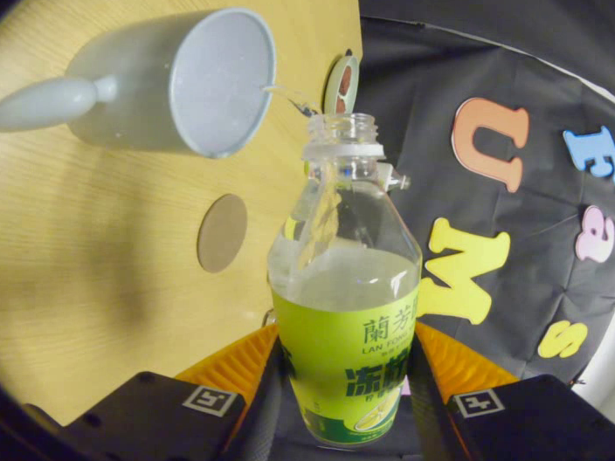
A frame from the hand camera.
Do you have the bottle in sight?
yes
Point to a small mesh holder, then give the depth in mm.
I can't see the small mesh holder here.
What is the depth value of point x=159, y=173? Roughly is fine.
Its depth is about 233 mm.
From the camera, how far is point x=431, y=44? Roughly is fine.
686 mm, roughly.
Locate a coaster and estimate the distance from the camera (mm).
x=223, y=231, 389 mm
